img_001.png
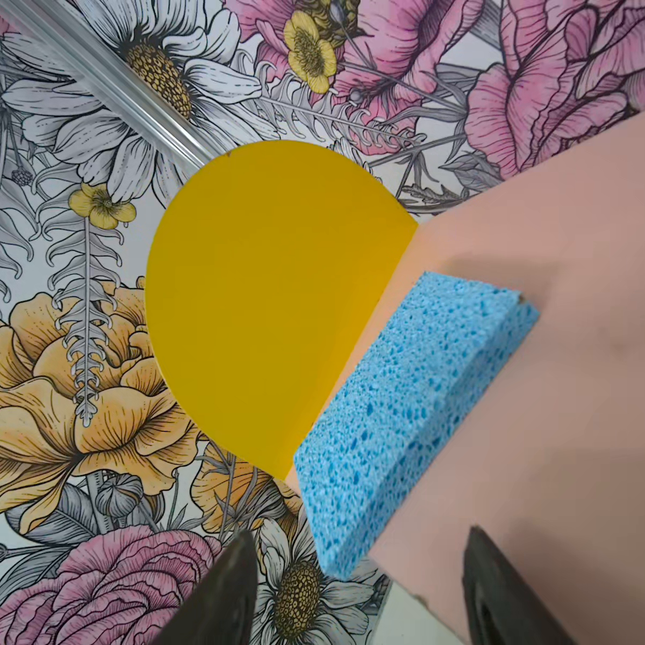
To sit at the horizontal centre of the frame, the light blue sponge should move left.
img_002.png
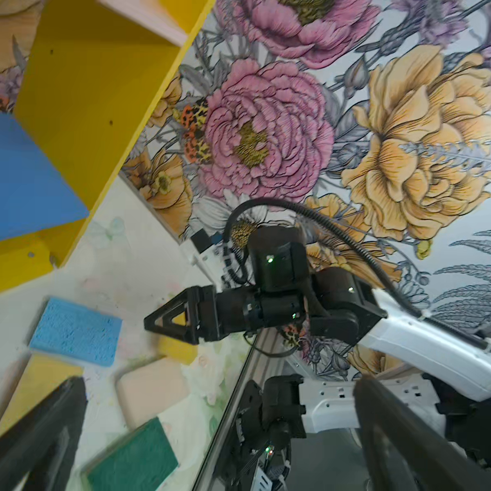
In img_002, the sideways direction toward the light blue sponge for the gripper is left.
